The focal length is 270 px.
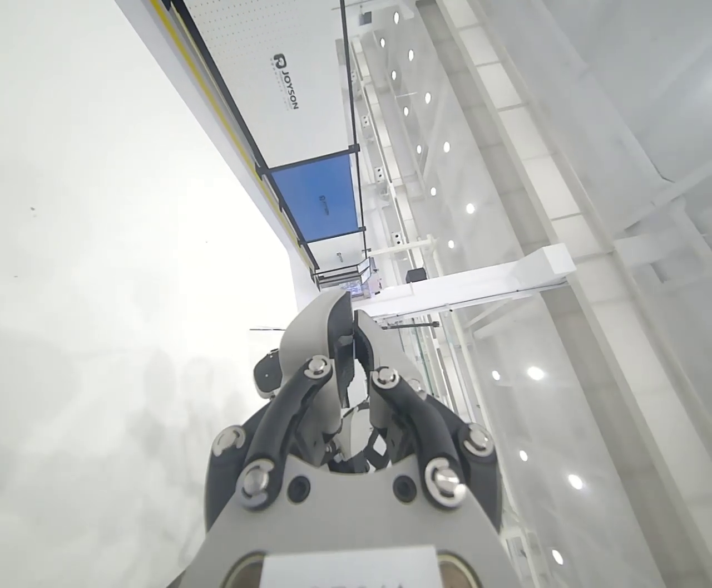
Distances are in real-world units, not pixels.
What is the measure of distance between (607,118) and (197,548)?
13.806 ft

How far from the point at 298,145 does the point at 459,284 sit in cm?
275.4

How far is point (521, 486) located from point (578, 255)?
380.1cm

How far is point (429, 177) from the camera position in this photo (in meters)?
5.55

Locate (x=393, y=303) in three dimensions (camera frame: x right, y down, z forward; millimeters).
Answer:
(643, -118, 3915)

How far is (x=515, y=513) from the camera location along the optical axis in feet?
13.69

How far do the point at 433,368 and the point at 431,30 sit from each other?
6637 millimetres

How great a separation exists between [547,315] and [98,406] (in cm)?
429.8

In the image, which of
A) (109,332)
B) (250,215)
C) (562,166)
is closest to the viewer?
(109,332)

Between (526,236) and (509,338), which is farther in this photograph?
(509,338)

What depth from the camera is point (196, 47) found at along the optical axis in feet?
4.90

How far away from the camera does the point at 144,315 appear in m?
0.24

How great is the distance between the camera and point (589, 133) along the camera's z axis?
269.2cm

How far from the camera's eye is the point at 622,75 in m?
2.29

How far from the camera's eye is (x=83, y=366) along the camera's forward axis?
17.7 cm

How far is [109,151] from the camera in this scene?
0.760 feet

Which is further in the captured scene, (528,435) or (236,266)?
(528,435)

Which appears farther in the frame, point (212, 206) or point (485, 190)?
point (485, 190)

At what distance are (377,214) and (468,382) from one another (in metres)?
4.19

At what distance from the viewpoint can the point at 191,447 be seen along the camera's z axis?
0.26 metres

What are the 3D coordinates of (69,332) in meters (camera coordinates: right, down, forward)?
(-0.199, 0.015, 0.173)

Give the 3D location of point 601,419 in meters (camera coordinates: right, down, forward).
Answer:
(2.823, 1.227, 2.786)

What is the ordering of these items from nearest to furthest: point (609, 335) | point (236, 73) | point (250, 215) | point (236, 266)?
1. point (236, 266)
2. point (250, 215)
3. point (236, 73)
4. point (609, 335)
